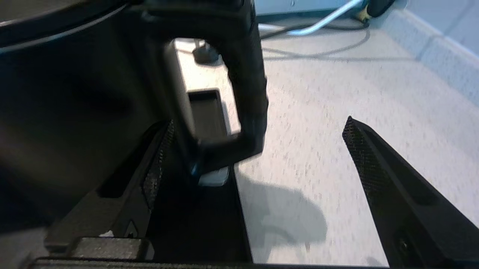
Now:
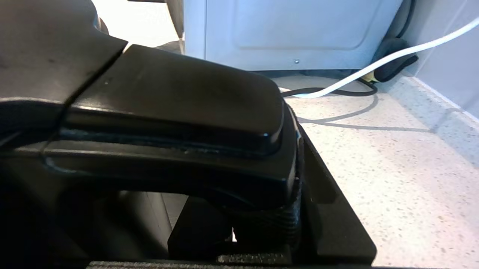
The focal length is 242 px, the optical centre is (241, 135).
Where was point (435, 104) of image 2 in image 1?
[420, 33]
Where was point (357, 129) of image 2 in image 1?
[347, 61]
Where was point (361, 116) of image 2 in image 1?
[352, 50]
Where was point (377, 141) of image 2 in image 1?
[364, 70]
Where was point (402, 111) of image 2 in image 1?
[392, 44]
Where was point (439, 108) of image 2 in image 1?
[424, 37]
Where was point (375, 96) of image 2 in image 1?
[367, 32]
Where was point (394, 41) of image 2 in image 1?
out of view
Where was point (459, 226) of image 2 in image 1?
[424, 129]
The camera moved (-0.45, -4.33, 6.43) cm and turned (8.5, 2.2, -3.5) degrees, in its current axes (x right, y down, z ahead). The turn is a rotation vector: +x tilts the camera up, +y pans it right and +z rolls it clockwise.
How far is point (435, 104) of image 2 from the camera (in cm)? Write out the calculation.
Match in image 1: (420, 33)
Lens distortion: small
Corrected for the turn = (420, 33) rotated by (-8.5, -2.2, 3.5) degrees = (403, 85)
Disparity in x = 403 - 435 = -32 px
Pixels from centre = 403 - 241 = 162 px
Depth = (focal length * move right - pixels from centre * move ahead) / disparity = (242 * (-0.45) - 162 * 6.43) / (-32) = (-108.9 - 1041.66) / (-32) = -1150.56 / (-32) = 36.0 cm
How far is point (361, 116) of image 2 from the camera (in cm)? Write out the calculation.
Match in image 1: (352, 50)
Lens distortion: small
Corrected for the turn = (352, 50) rotated by (-8.5, -2.2, 3.5) degrees = (341, 96)
Disparity in x = 341 - 361 = -20 px
Pixels from centre = 341 - 241 = 100 px
Depth = (focal length * move right - pixels from centre * move ahead) / disparity = (242 * (-0.45) - 100 * 6.43) / (-20) = (-108.9 - 643) / (-20) = -751.9 / (-20) = 37.6 cm
